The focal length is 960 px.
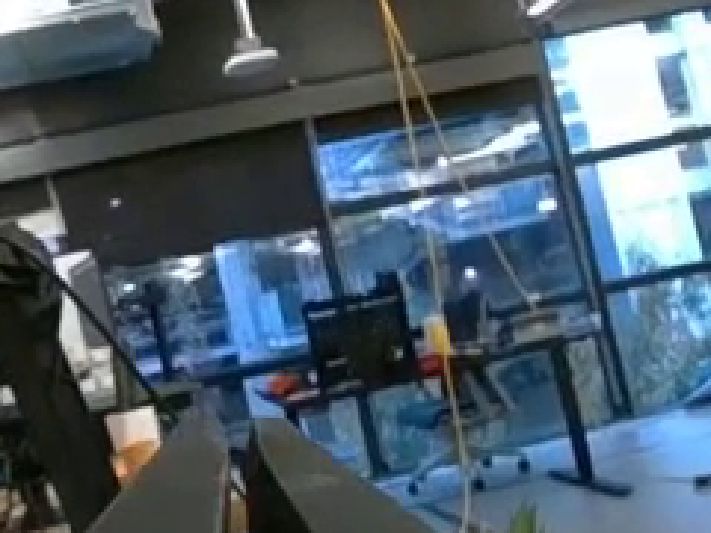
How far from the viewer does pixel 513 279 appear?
16.479 ft

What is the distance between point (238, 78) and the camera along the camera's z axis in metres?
4.817

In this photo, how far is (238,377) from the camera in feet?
15.266

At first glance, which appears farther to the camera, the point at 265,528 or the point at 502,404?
the point at 502,404

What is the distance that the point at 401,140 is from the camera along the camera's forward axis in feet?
16.308

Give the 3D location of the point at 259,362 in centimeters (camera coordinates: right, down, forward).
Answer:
(-47.6, 46.6, 468.8)

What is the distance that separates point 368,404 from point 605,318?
1.406 meters

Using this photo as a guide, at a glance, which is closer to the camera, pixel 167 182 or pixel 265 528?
pixel 265 528

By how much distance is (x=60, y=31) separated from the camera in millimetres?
4327

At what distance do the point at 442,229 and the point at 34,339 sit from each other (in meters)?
4.338

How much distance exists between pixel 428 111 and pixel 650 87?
3.757ft

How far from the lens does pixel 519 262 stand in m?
5.042

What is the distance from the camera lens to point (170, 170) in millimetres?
4695

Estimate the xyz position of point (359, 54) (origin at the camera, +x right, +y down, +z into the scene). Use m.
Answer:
(-0.001, -1.055, 4.978)

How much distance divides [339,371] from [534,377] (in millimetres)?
958

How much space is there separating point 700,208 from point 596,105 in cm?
73.7

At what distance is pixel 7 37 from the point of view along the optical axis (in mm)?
4192

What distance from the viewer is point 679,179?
527.7cm

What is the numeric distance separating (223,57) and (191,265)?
104.6 centimetres

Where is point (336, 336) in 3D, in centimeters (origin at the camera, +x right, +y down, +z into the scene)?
(-10.0, 30.7, 432.6)
